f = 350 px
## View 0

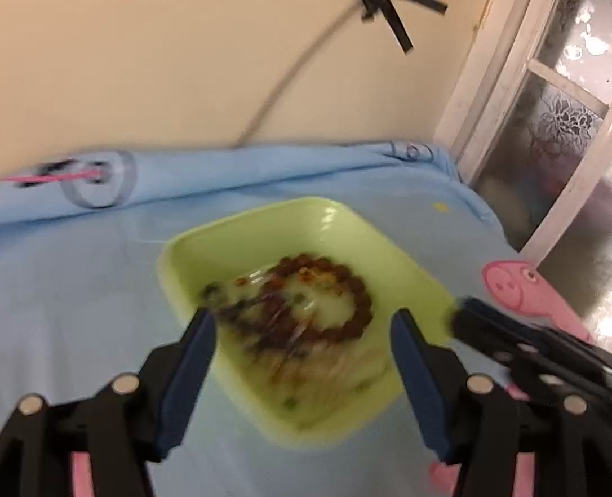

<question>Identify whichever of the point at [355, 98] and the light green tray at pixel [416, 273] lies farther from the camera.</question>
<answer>The point at [355, 98] is farther.</answer>
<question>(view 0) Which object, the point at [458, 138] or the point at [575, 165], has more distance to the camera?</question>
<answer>The point at [458, 138] is farther.</answer>
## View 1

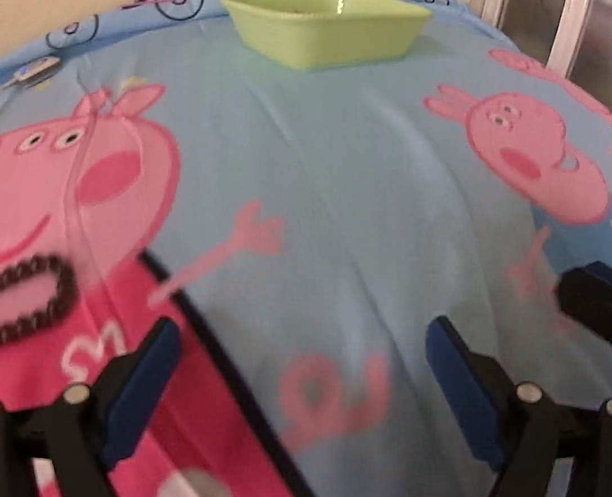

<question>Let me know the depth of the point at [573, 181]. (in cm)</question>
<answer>Its depth is about 19.5 cm.</answer>
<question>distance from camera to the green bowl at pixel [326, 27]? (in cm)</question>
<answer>Somewhere near 22.4 cm.</answer>
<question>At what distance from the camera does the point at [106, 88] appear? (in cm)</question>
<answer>It's about 25.0 cm away.</answer>
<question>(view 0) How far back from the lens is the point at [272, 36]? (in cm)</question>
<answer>Close to 30.8 cm.</answer>
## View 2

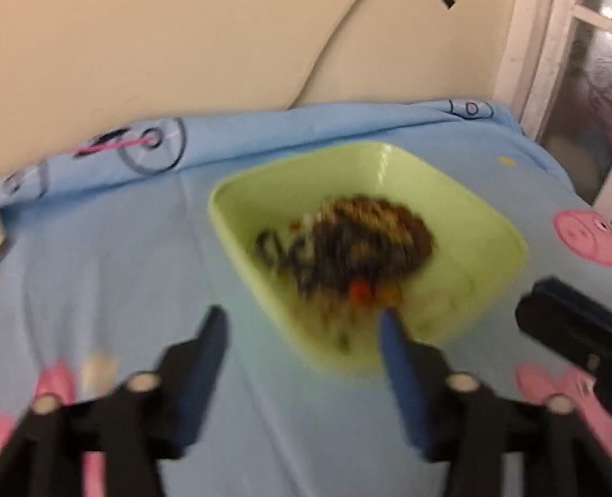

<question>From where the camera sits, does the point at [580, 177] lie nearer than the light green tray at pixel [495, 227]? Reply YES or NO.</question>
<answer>NO.</answer>
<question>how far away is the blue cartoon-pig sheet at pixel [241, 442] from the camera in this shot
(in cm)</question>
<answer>The camera is 16.1 cm from the blue cartoon-pig sheet at pixel [241, 442].</answer>
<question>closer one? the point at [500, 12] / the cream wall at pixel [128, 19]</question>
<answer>It's the cream wall at pixel [128, 19].</answer>
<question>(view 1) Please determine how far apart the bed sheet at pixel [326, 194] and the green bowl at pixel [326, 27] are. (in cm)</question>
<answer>Around 15.0 cm, point to point.</answer>
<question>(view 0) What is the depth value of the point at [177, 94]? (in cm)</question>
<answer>I'd estimate 30.0 cm.</answer>
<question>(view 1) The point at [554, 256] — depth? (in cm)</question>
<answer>I'd say 15.4 cm.</answer>
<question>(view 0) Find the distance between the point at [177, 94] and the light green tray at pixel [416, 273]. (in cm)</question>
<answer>It's about 27.5 cm.</answer>
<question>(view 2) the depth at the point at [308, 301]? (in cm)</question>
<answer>Roughly 22.2 cm from the viewpoint.</answer>
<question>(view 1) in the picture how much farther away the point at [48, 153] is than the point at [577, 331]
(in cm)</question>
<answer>The point at [48, 153] sits 5.9 cm further back.</answer>
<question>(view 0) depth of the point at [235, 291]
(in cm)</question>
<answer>27.0 cm, roughly.</answer>
